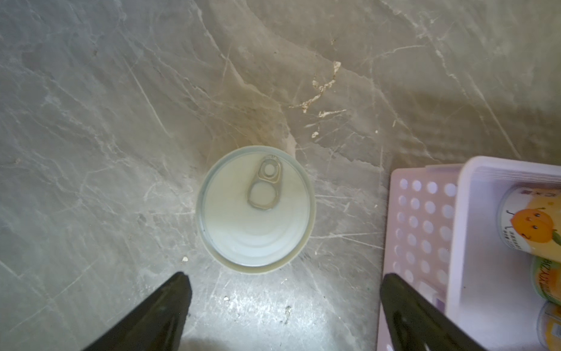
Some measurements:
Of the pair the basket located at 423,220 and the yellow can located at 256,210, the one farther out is the basket.
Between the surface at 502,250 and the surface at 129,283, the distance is 40 centimetres.
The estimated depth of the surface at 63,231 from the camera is 16 centimetres.
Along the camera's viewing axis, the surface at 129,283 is 17 centimetres out.
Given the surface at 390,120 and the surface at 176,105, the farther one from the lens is the surface at 390,120.
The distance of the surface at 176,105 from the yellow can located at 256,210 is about 11 centimetres.
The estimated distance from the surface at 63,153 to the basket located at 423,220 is 29 centimetres.
